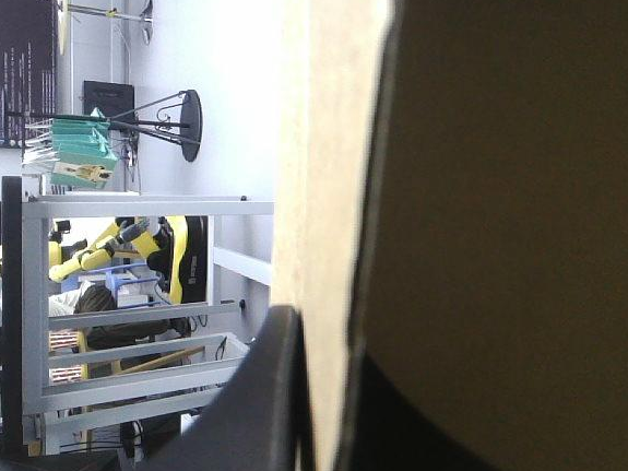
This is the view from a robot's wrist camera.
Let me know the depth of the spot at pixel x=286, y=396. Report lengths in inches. It's roughly 3in from the lens.
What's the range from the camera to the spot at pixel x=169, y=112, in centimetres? The depth is 376cm.
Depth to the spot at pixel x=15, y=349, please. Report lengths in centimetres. Its depth is about 145cm.
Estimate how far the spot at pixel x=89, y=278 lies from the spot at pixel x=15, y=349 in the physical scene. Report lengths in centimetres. Looks like 185cm.
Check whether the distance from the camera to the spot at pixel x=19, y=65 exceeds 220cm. yes
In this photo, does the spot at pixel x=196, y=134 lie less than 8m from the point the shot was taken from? yes
